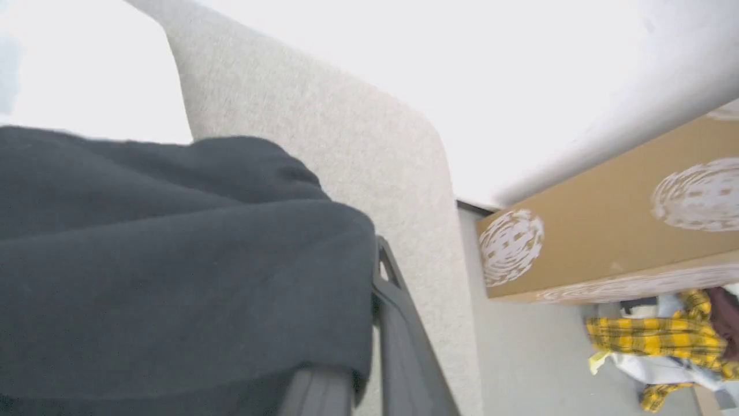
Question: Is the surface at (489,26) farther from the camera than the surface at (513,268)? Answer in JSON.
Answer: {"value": false}

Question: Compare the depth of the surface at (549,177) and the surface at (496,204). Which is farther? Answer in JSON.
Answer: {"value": "surface at (496,204)"}

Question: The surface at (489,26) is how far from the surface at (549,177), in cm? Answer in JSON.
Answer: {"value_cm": 46.1}

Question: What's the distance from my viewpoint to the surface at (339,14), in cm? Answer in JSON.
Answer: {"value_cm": 40.4}

